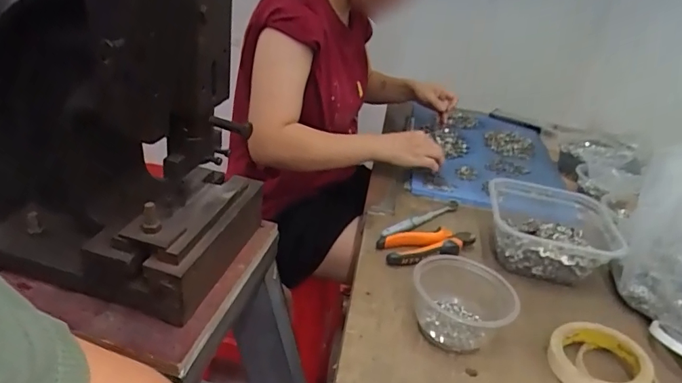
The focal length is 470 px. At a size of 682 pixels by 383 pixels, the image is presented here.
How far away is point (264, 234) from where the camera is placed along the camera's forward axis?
27.91 inches

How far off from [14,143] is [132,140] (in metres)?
0.173

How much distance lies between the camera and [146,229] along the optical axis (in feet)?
1.739

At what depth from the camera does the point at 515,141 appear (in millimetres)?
1054

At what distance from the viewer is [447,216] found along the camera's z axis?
2.507 ft

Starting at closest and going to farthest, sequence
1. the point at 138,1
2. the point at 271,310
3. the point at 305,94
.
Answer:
the point at 138,1, the point at 271,310, the point at 305,94

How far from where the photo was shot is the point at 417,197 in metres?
0.827

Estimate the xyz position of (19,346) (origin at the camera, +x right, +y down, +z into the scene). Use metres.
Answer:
(-0.173, 0.083, 0.253)

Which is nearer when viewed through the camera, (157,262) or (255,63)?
(157,262)

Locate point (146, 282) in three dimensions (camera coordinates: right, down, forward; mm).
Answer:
(-218, 102, 525)

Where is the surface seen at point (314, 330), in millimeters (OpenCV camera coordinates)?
(-77, 398, 1341)

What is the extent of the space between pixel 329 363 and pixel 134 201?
93.1 centimetres

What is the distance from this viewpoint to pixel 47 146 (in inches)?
21.64

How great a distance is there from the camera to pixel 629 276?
0.620 meters

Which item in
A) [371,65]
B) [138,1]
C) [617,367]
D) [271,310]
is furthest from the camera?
[371,65]

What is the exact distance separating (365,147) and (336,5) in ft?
0.925

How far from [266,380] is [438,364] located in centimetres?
52.1

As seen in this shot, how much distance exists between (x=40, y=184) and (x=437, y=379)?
51.5 cm

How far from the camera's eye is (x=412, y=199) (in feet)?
2.691

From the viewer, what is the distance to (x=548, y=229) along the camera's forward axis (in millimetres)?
680

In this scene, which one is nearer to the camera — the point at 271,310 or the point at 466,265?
the point at 466,265

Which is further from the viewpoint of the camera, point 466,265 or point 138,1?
point 466,265

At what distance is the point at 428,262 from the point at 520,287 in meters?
0.184
